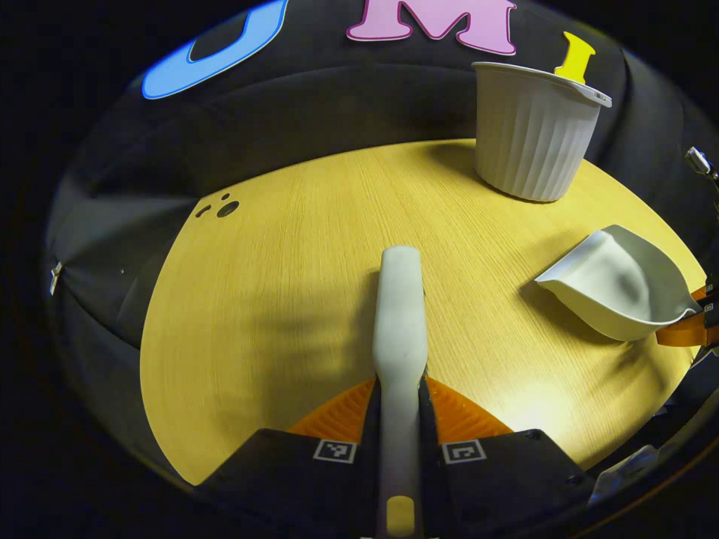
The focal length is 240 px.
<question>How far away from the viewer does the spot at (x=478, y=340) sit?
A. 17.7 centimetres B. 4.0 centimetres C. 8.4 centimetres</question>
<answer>A. 17.7 centimetres</answer>
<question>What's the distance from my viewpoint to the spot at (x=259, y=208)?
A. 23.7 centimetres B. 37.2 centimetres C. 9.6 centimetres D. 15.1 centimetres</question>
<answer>B. 37.2 centimetres</answer>
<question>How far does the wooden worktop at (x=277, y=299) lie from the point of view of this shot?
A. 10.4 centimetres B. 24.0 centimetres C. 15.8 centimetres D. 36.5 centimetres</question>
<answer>B. 24.0 centimetres</answer>
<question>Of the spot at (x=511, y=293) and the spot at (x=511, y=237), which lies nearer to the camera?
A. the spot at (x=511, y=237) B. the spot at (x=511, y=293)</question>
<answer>B. the spot at (x=511, y=293)</answer>
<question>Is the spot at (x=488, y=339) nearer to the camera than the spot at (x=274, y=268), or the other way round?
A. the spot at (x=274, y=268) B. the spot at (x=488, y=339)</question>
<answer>B. the spot at (x=488, y=339)</answer>
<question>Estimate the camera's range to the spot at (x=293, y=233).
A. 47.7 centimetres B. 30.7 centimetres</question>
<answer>B. 30.7 centimetres</answer>
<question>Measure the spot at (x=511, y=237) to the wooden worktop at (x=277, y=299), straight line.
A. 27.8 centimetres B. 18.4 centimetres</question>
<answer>A. 27.8 centimetres</answer>
